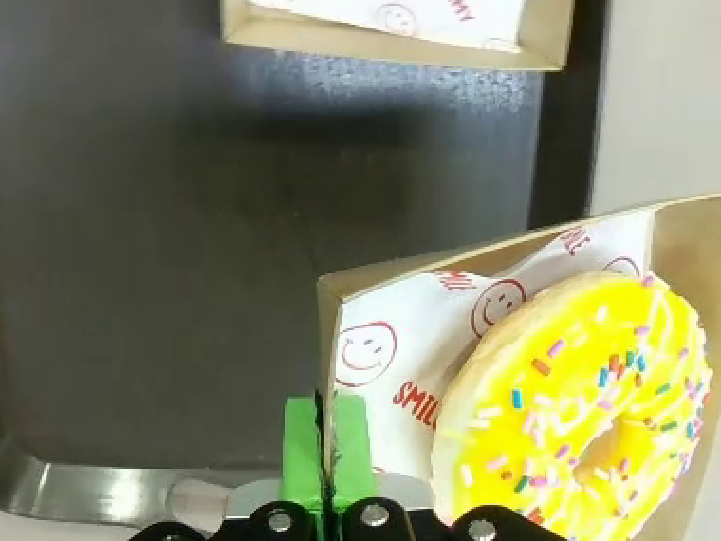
farther one between the point at (666,240) and the point at (611,145): the point at (611,145)
the point at (209,194) depth (from camera): 287 mm
farthest of the point at (663,97) and the point at (416,38): the point at (663,97)
camera range to the point at (92,350): 302 mm
the point at (23,230) camera distance: 278 mm
the point at (416,38) to the point at (92,350) dist: 200 mm
